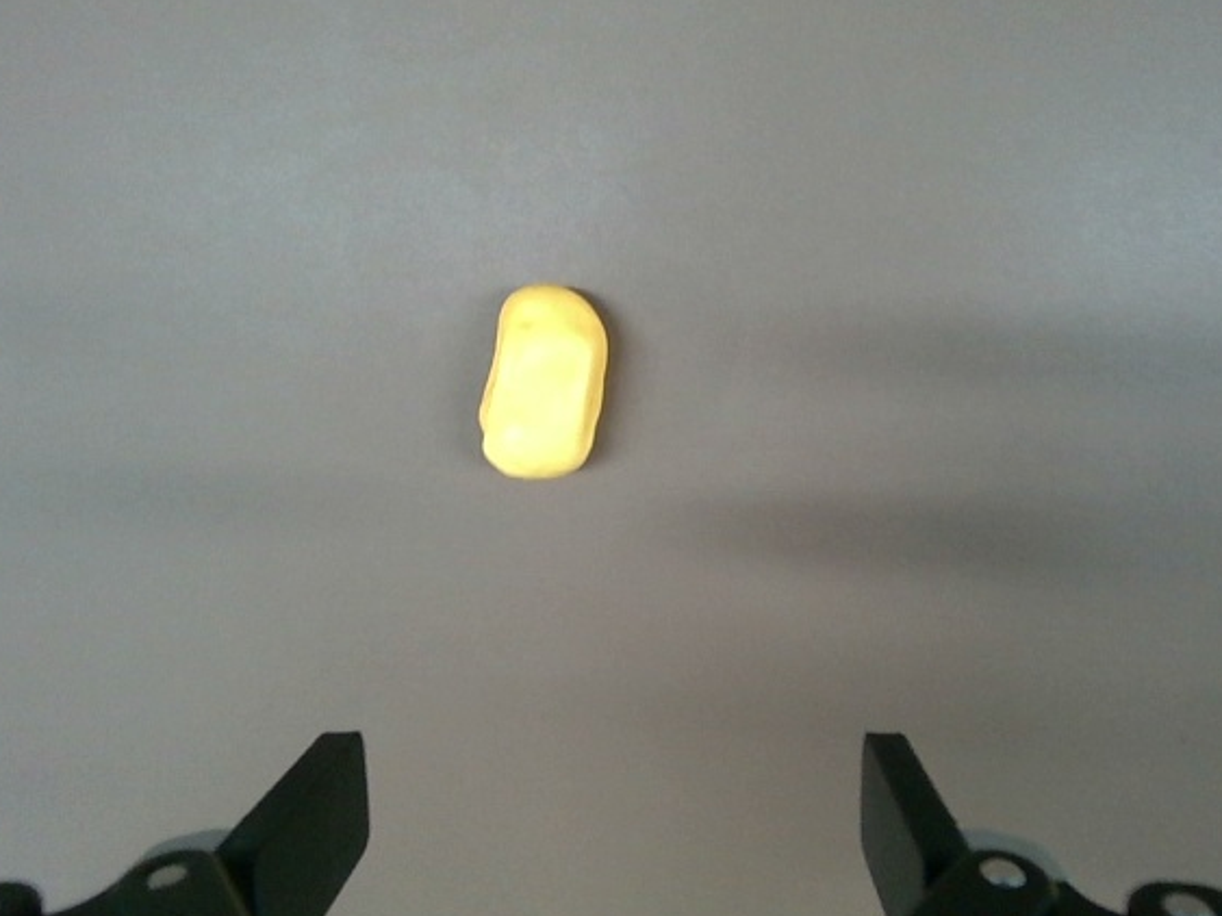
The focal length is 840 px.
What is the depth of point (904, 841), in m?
0.12
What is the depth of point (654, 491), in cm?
43.8
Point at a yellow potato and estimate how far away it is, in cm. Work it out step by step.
Pixel: (543, 393)
Edge pixels: (526, 477), (565, 288)
Size in the image = √((565 − 526)² + (477 − 288)²) = 193 px
True size ≈ 8.9 cm
Depth = focal length × true size / size in the image = 840 × 8.9 / 193 = 38.7 cm
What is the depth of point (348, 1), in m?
0.40
